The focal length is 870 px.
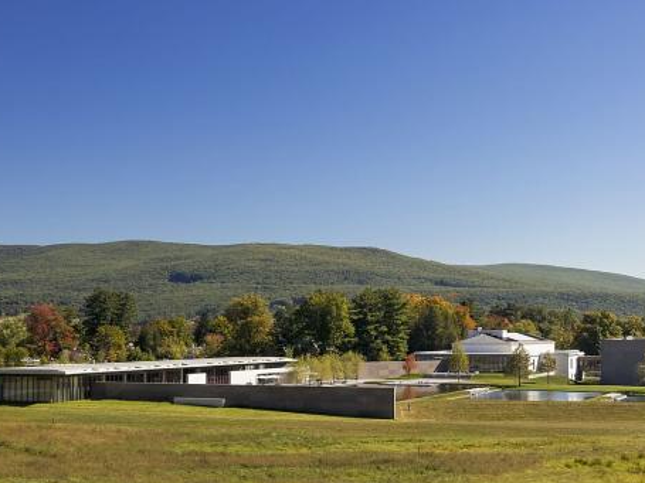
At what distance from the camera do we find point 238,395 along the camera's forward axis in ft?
242

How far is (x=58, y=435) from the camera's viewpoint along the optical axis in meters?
48.4

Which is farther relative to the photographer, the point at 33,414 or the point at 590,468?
the point at 33,414

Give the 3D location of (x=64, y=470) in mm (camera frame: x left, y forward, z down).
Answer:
(11026, 38588, 9886)

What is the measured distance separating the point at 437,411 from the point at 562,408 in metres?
10.4

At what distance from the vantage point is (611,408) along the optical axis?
7068 centimetres

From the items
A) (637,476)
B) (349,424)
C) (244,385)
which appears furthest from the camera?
(244,385)

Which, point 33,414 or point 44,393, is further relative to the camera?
point 44,393

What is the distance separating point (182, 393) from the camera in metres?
76.2

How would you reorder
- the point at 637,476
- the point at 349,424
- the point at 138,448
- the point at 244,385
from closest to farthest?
1. the point at 637,476
2. the point at 138,448
3. the point at 349,424
4. the point at 244,385

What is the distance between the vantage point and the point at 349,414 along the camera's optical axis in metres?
68.8

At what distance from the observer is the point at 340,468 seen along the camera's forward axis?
3904 cm

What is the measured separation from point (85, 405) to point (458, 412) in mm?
30122

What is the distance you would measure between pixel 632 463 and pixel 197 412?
35486 mm

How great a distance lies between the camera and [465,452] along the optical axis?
1711 inches

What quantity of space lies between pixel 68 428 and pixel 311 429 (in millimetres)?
14240

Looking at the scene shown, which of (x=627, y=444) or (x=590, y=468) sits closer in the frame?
(x=590, y=468)

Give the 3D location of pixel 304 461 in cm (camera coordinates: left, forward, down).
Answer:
(83, 4113, 1033)

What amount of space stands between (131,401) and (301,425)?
82.6 feet

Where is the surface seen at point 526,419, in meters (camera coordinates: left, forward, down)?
(-15.24, 63.96, 13.37)

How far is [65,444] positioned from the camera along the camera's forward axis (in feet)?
150

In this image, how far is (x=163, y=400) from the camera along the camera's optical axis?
3044 inches

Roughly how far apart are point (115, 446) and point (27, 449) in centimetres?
411
